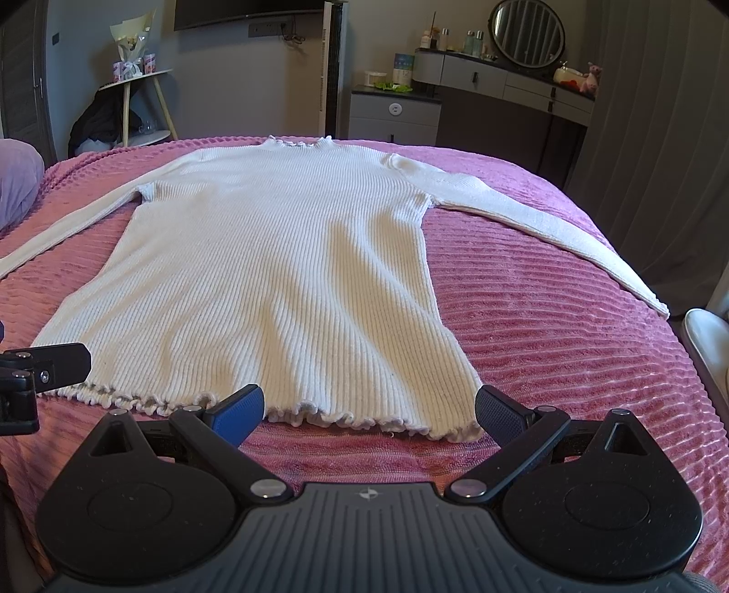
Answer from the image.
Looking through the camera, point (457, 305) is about 29.9 centimeters away.
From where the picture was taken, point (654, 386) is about 23.4 centimeters away.
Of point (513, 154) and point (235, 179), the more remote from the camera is point (513, 154).
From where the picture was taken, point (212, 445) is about 6.9 centimeters away.
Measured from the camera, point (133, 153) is 57.9 centimeters away.
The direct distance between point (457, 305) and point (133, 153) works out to 76.9 centimeters.
